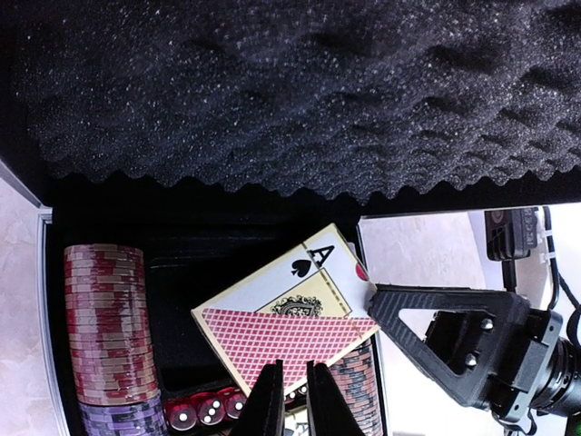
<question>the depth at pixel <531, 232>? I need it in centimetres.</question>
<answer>16.6 cm, roughly.</answer>
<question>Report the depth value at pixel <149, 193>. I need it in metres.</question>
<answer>Looks like 0.141 m.</answer>
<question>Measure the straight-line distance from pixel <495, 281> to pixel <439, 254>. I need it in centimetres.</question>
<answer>Roughly 20.2 cm.</answer>
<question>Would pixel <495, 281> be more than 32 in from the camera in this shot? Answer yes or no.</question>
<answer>No</answer>
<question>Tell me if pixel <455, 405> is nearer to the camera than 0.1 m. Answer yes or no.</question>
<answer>No</answer>
